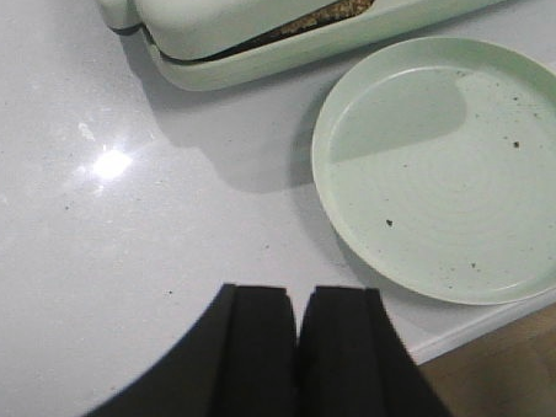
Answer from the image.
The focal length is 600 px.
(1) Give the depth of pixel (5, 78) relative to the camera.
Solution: 42.1cm.
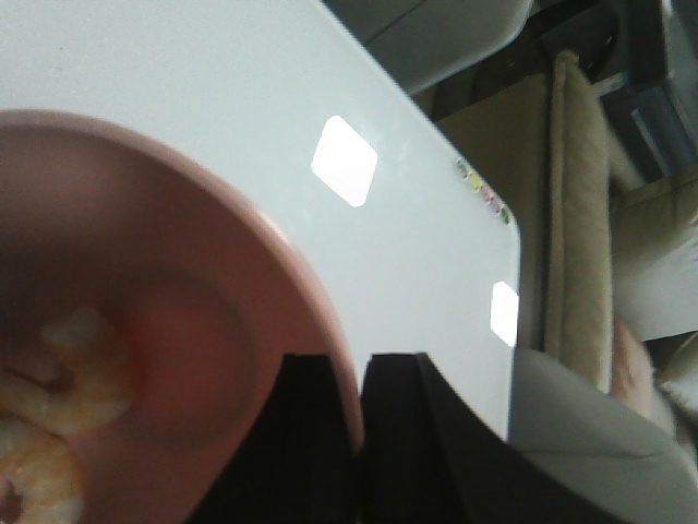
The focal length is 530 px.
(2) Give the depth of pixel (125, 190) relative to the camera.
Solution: 14.1cm.
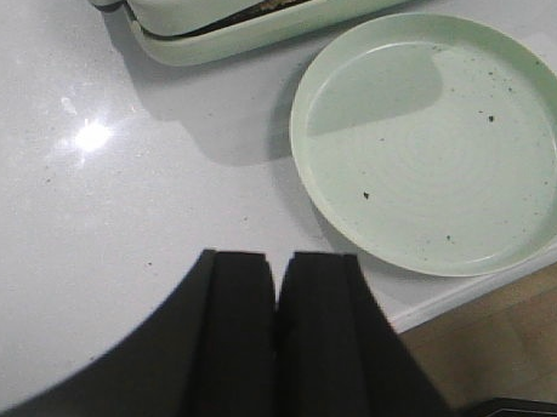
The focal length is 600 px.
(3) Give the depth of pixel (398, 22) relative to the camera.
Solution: 40.1cm.
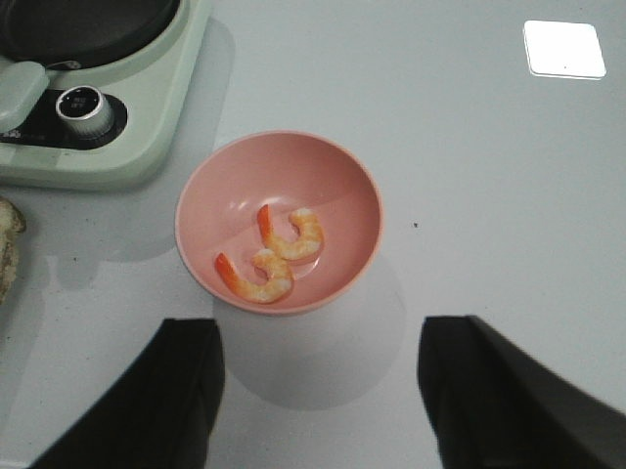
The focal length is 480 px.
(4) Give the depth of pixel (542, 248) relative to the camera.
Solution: 36.2cm.
